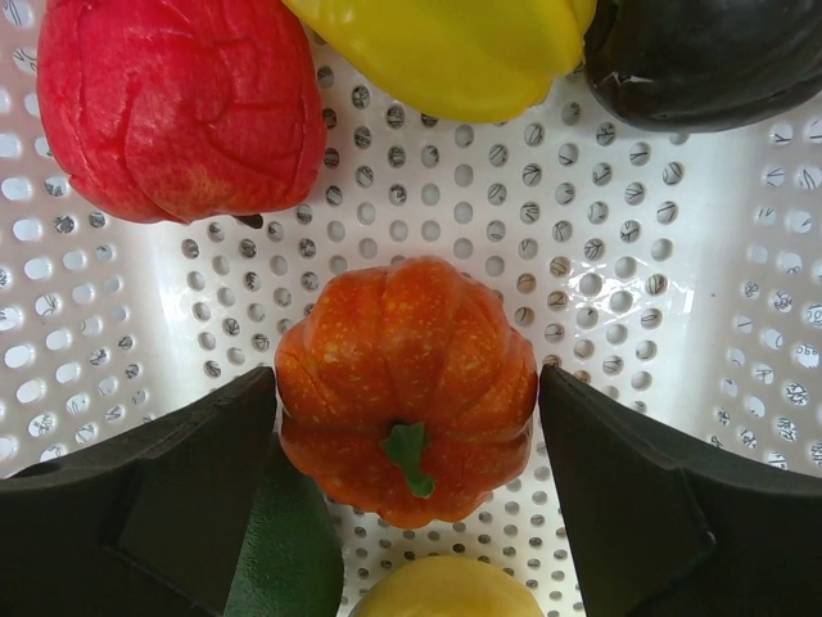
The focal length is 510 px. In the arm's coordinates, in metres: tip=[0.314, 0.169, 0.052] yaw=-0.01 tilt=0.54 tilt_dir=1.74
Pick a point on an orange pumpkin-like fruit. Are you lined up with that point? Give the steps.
Orange pumpkin-like fruit: pixel (406, 375)
Where the gripper would land: (406, 379)
Gap right in the image ≈ 0.003 m
Gap up in the image ≈ 0.014 m
Image right, in the arm's axes = (cos(yaw), sin(yaw)) = (cos(-0.01), sin(-0.01)) = (1.000, -0.010)
Image up, in the arm's axes = (-sin(yaw), cos(yaw)) = (0.010, 1.000)
Move = gap right × image right + gap up × image up = 0.003 × (1.000, -0.010) + 0.014 × (0.010, 1.000) = (0.003, 0.014) m
Target = tip + move = (0.314, 0.169) + (0.003, 0.014) = (0.317, 0.183) m
Distance to move = √(0.003² + 0.014²) = 0.014 m
Lined up (within 0.02 m)? 0.014 < 0.02, so yes
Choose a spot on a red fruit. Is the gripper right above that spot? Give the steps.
Red fruit: pixel (181, 109)
Where the gripper would land: (406, 379)
Gap right in the image ≈ -0.042 m
Gap up in the image ≈ 0.074 m
Image right, in the arm's axes = (cos(yaw), sin(yaw)) = (cos(-0.01), sin(-0.01)) = (1.000, -0.010)
Image up, in the arm's axes = (-sin(yaw), cos(yaw)) = (0.010, 1.000)
Move = gap right × image right + gap up × image up = -0.042 × (1.000, -0.010) + 0.074 × (0.010, 1.000) = (-0.041, 0.074) m
Target = tip + move = (0.314, 0.169) + (-0.041, 0.074) = (0.273, 0.243) m
Distance to move = √((-0.041)² + 0.074²) = 0.085 m
Lined up (within 0.02 m)? 0.085 ≥ 0.02, so no
